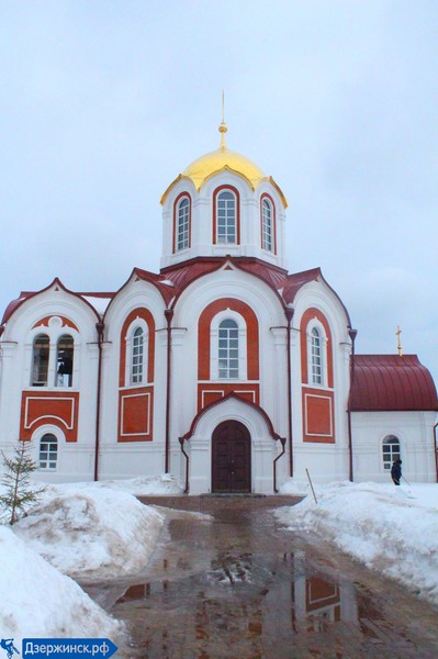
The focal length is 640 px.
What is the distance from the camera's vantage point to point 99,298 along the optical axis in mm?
26078

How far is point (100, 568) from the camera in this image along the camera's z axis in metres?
7.97

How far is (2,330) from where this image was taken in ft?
79.9

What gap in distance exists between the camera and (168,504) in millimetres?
17250

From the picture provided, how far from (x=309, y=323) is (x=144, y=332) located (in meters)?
5.92

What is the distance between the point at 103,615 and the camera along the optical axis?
5.59 meters

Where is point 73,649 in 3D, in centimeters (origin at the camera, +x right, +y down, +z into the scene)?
(-87, 190, 381)

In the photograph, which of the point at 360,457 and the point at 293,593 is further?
the point at 360,457

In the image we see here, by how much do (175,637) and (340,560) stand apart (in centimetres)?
418

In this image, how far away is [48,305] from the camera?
955 inches

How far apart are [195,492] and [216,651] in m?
15.3

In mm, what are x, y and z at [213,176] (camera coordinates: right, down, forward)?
(-219, -6104, 25531)

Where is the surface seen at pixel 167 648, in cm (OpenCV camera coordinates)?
(-42, 258, 518)

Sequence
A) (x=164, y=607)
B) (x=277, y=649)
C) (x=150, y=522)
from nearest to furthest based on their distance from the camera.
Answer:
(x=277, y=649) → (x=164, y=607) → (x=150, y=522)

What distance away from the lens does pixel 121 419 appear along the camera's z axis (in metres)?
22.6

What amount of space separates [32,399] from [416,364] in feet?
48.6

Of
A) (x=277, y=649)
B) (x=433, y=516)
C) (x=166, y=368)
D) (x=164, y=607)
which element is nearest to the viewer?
(x=277, y=649)

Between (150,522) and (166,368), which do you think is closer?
(150,522)

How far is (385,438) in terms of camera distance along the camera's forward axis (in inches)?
932

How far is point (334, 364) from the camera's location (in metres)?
23.6

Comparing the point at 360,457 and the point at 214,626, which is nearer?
the point at 214,626

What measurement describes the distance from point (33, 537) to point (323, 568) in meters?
3.86

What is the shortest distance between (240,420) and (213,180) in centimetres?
1009
